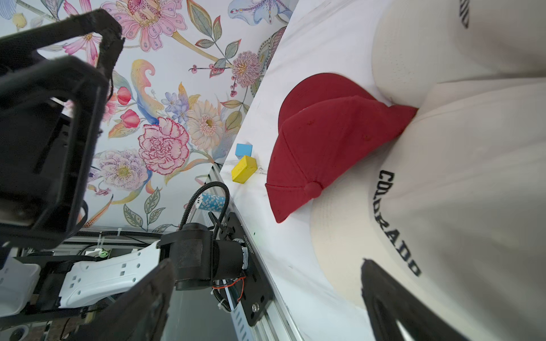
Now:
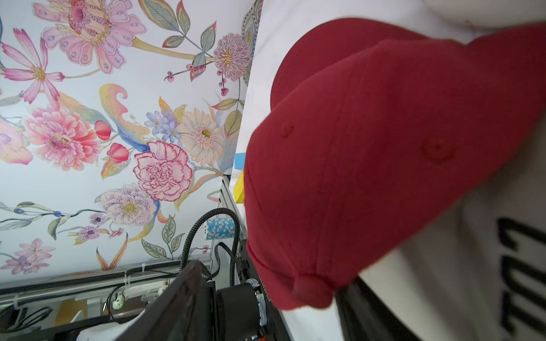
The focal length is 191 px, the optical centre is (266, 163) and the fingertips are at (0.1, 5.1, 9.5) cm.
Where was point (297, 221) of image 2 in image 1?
[313, 160]
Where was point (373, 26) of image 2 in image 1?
[352, 85]
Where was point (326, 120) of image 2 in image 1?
[330, 123]
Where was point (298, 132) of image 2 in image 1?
[316, 124]
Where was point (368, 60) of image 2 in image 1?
[349, 102]
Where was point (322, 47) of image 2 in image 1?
[323, 88]
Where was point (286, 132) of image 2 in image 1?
[310, 122]
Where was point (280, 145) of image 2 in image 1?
[306, 127]
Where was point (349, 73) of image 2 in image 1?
[341, 105]
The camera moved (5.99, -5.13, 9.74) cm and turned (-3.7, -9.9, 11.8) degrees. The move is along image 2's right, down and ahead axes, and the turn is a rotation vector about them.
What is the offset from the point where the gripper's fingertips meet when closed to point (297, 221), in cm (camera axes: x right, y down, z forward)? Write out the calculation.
In image 1: (313, 160)
Lens distortion: small
Without the rotation = (313, 160) rotated by (3.7, 9.9, -11.8) degrees = (347, 133)
Shift in y = 133 - 221 = -88 px
Pixels from centre = 133 - 163 = -30 px
Depth = (focal length * move down - pixels from centre * move ahead) / shift = (191 * (-5.13) - (-30) * 9.74) / (-88) = (-979.83 - (-292.2)) / (-88) = -687.63 / (-88) = 7.8 cm
Right of the camera ≈ 1.3 cm
Down from the camera ≈ 2.2 cm
Offset = (right, down, depth) - fingertips = (1.3, 2.2, 7.8) - (0.1, 5.1, 9.5) = (1.2, -2.9, -1.7) cm
Is that point where the fingertips would close? no
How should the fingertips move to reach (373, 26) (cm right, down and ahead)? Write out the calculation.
In image 1: (352, 85)
Lens distortion: small, but non-square pixels can throw off triangulation
Depth by eye ≈ 14.5 cm
Right of the camera ≈ 8.1 cm
Down from the camera ≈ -9.7 cm
Offset = (right, down, depth) - fingertips = (8.1, -9.7, 14.5) - (0.1, 5.1, 9.5) = (8.0, -14.8, 5.0) cm
Is that point where the fingertips would close? no
